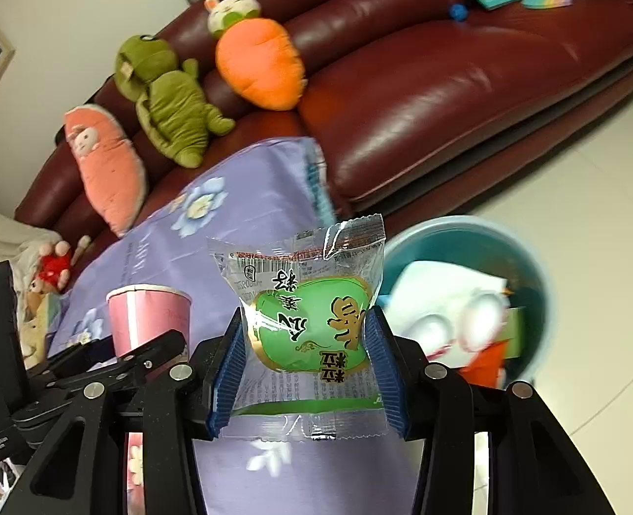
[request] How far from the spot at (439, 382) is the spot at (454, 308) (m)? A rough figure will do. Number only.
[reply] 0.27
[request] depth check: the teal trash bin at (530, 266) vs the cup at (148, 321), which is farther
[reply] teal trash bin
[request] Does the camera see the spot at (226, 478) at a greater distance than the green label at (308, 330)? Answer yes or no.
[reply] Yes
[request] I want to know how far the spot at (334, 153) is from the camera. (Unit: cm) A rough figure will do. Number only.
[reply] 55
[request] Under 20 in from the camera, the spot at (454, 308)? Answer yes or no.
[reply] Yes
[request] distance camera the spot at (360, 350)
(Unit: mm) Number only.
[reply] 110
